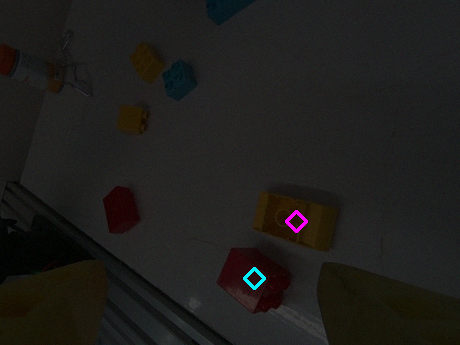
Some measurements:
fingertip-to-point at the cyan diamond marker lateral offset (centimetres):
3.1 right
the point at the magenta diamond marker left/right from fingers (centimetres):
6.1 right
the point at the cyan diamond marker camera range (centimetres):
22.0
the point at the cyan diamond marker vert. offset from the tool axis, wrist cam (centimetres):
9.8 down
